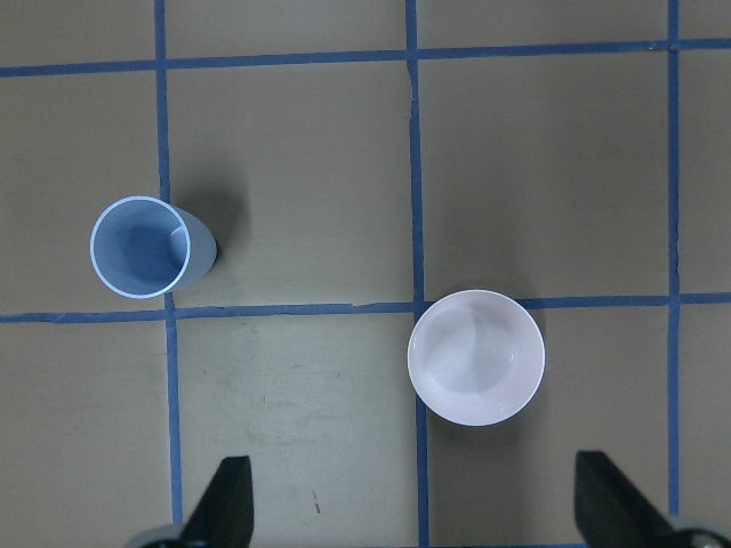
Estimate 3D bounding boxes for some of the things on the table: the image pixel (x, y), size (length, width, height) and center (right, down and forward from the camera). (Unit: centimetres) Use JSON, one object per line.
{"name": "blue cup", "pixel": [142, 247], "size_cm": [8.0, 7.7, 9.8], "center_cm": [-17.4, -2.1, 46.3]}
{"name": "white bowl", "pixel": [476, 357], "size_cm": [11.6, 11.5, 4.0], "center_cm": [9.8, 7.5, 48.6]}

